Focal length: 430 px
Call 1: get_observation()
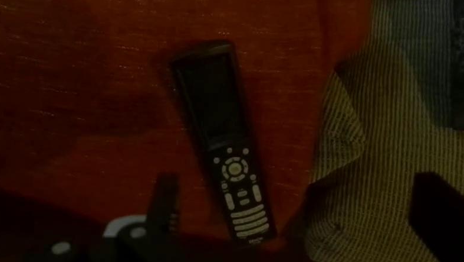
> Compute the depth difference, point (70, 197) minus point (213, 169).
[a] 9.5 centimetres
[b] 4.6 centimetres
a
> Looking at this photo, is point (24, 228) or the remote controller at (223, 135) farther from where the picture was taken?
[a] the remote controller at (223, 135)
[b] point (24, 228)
b
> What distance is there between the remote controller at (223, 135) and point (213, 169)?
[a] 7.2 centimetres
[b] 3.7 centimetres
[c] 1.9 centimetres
b
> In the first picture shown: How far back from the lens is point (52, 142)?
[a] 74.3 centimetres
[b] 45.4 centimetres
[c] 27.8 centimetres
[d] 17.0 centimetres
b
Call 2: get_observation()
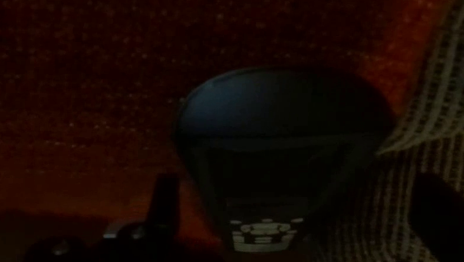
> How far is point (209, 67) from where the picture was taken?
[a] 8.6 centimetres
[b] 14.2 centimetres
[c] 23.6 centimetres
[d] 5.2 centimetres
b
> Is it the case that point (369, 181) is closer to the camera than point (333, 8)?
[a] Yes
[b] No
b
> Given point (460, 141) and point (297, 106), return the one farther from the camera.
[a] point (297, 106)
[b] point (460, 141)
b
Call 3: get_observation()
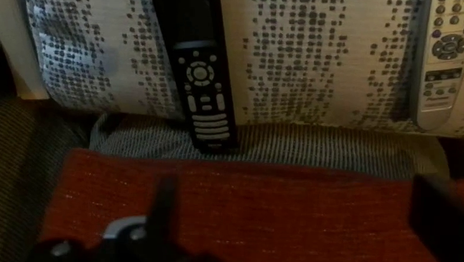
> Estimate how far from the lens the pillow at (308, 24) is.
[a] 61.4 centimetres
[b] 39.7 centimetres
b
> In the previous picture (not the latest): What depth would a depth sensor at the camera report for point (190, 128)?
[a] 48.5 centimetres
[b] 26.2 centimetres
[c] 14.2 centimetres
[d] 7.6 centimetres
c
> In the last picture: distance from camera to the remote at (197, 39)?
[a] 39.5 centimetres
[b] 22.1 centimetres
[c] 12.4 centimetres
a
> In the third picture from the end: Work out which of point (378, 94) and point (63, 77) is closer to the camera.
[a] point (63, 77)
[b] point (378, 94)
a
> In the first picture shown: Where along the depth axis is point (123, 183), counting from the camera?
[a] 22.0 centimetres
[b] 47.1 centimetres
b
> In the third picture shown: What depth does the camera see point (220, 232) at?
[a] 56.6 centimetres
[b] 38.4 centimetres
b
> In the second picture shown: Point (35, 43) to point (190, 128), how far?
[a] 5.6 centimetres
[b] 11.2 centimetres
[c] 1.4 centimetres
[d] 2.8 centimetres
a
